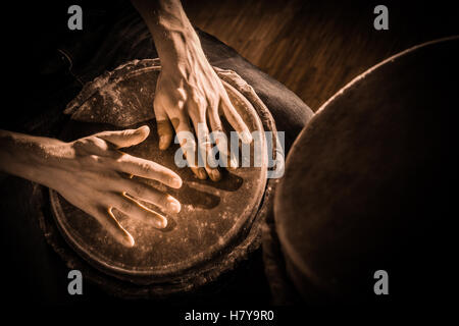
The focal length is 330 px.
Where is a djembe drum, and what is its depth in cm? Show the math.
Location: (202, 202)
Edge pixels: (155, 61), (169, 293)
Span in the image = sqrt((169 - 155)^2 + (293 - 61)^2) = 232 px
Physical span ≈ 34.0 cm
Depth = focal length * physical span / span in the image = 330 * 34.0 / 232 = 48.4 cm
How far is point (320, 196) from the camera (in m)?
0.362
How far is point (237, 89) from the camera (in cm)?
57.4
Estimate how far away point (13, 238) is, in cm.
61.1
